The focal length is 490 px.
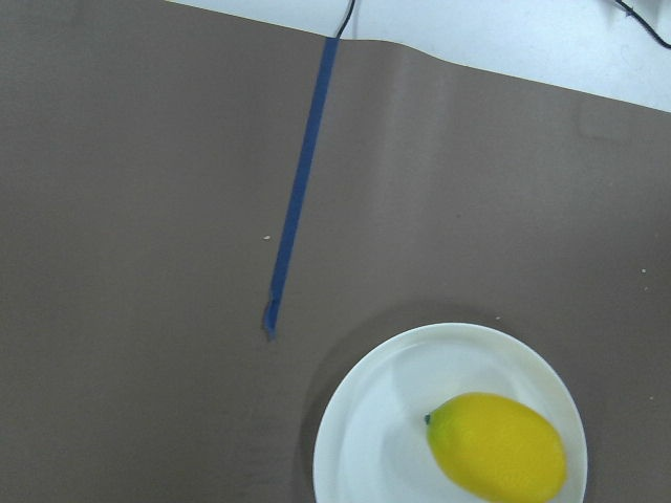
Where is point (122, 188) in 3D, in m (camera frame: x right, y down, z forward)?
(-0.154, -0.047, 0.352)

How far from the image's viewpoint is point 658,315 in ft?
1.19

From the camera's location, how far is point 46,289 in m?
0.34

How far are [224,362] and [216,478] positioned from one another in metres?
0.08

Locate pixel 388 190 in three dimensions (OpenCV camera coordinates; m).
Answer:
(0.039, -0.047, 0.362)

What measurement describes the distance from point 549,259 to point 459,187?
86mm

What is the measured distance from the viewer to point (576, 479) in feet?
1.09

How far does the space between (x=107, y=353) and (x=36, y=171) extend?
0.14m

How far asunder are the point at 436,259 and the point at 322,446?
15.4cm

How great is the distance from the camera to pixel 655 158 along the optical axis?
0.38m

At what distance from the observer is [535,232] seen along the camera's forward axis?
14.35 inches

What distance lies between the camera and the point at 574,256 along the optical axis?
1.196ft

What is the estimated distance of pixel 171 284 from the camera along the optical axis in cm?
34.7

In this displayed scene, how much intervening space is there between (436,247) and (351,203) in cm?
7.1

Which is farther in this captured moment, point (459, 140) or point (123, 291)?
point (459, 140)

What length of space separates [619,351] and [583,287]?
0.176 feet

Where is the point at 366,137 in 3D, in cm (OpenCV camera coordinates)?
(2.3, -8.7, 36.5)

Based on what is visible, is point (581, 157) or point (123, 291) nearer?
point (123, 291)

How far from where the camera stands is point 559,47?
1.350 ft

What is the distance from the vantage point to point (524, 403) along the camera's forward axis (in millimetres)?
347
